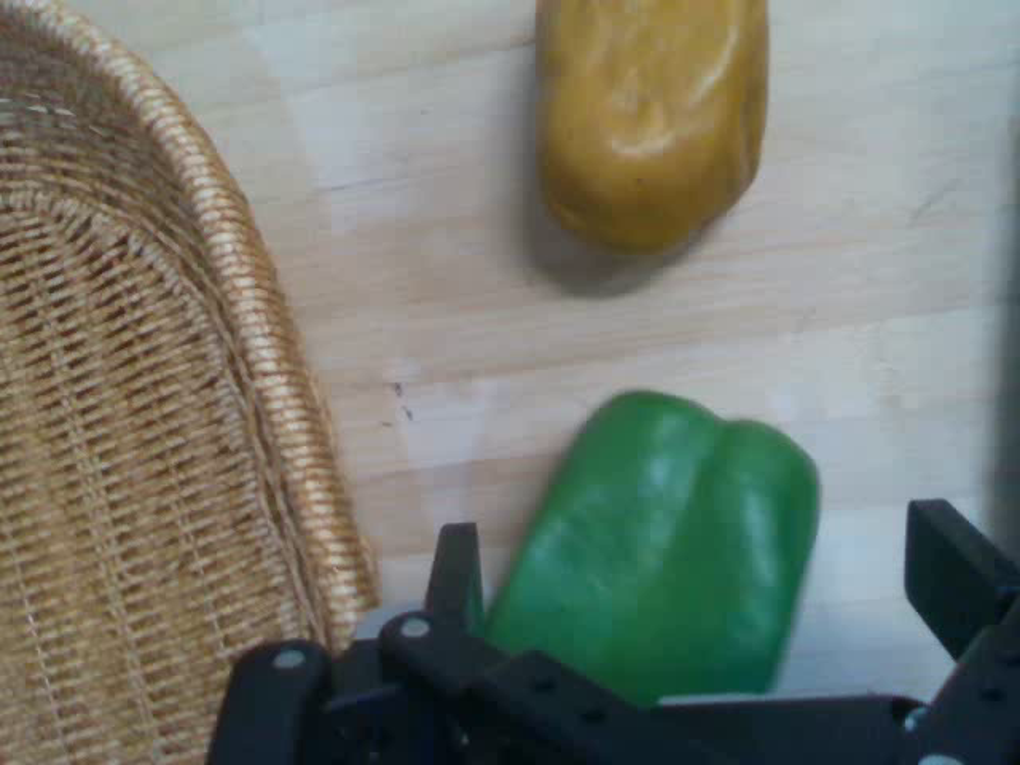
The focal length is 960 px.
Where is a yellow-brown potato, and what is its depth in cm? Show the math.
Location: (651, 112)
Opposite edges: (537, 127), (764, 127)
Apparent size = 764 - 537 = 227 px
Actual size ≈ 5.7 cm
Distance = focal length × actual size / apparent size = 960 × 5.7 / 227 = 24.1 cm
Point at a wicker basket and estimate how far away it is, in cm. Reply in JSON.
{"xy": [144, 447], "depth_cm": 29.7}
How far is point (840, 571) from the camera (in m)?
0.264
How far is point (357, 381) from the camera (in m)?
0.291
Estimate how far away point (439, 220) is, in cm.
28.8
